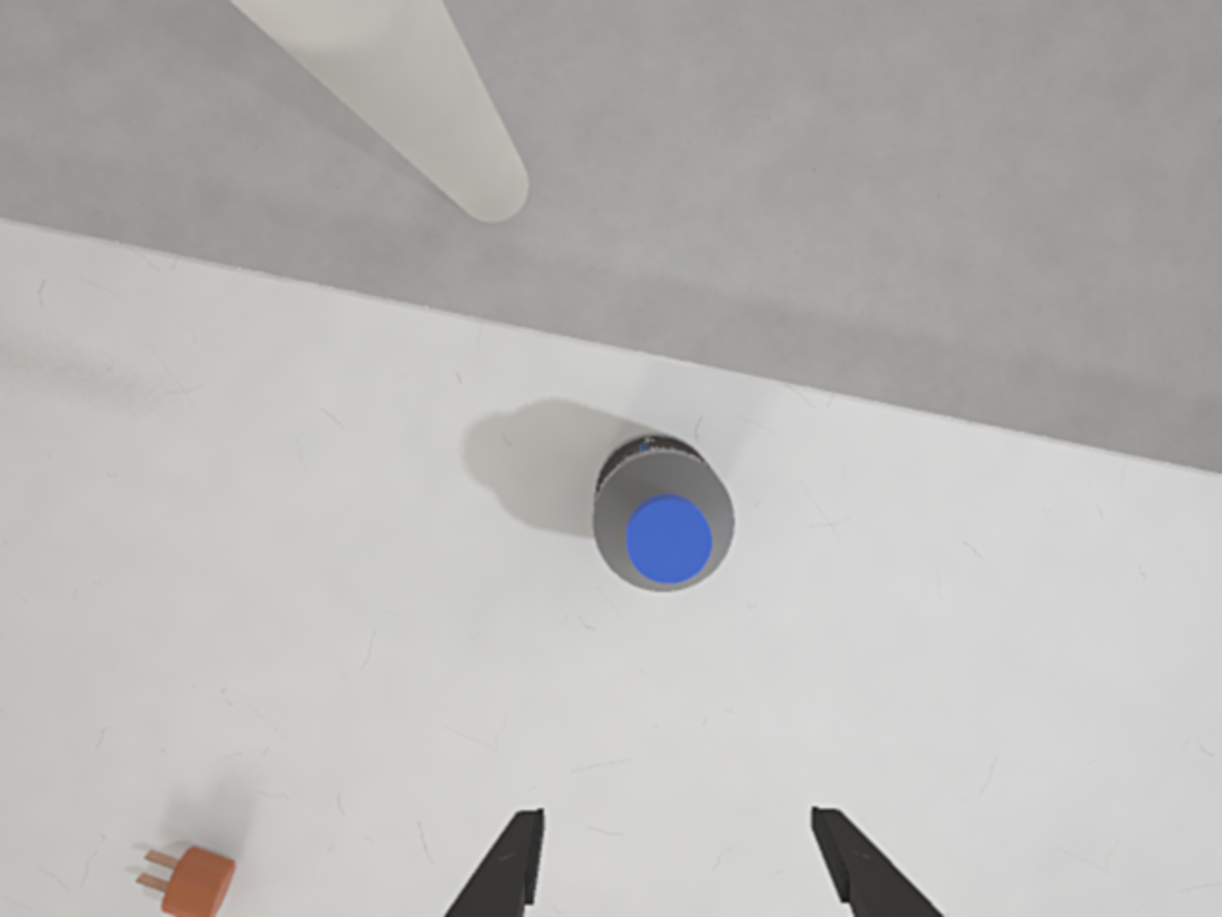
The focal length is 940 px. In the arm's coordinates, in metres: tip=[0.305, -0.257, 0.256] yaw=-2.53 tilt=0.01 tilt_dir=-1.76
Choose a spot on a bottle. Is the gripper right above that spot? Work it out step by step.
Bottle: at (661, 514)
Spot straight below the gripper: (642, 567)
Gap right in the picture ≈ 0.006 m
Gap up in the picture ≈ 0.023 m
Picture right, in the arm's axes = (cos(yaw), sin(yaw)) = (cos(-2.53), sin(-2.53)) = (-0.819, -0.574)
Picture up, in the arm's axes = (-sin(yaw), cos(yaw)) = (0.574, -0.819)
Move = gap right * picture right + gap up * picture up = 0.006 * (-0.819, -0.574) + 0.023 * (0.574, -0.819) = (0.008, -0.022) m
New position = tip + move = (0.305, -0.257) + (0.008, -0.022) = (0.313, -0.279) m
Length of the move = sqrt(0.008^2 + (-0.022)^2) = 0.023 m
Lined up (within 0.02 m)? 0.023 >= 0.02, so no
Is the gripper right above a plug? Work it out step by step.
Plug: at (191, 881)
Spot straight below the gripper: (642, 567)
Gap right in the picture ≈ -0.211 m
Gap up in the picture ≈ -0.166 m
Picture right, in the arm's axes = (cos(yaw), sin(yaw)) = (cos(-2.53), sin(-2.53)) = (-0.819, -0.574)
Picture up, in the arm's axes = (-sin(yaw), cos(yaw)) = (0.574, -0.819)
Move = gap right * picture right + gap up * picture up = -0.211 * (-0.819, -0.574) + (-0.166) * (0.574, -0.819) = (0.078, 0.257) m
New position = tip + move = (0.305, -0.257) + (0.078, 0.257) = (0.383, 0.000) m
Length of the move = sqrt(0.078^2 + 0.257^2) = 0.269 m
Lined up (within 0.02 m)? 0.269 >= 0.02, so no
